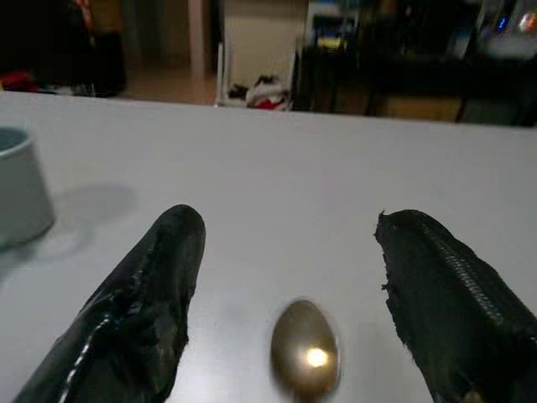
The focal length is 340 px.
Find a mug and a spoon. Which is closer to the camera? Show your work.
Mug: pixel (27, 213), depth ≈ 27.6 cm
Spoon: pixel (304, 353), depth ≈ 20.5 cm
Comparison: 20.5 < 27.6
Closer to the camera: spoon
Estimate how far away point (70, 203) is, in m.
0.331
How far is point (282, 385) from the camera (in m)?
0.188
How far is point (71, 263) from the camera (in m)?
0.261
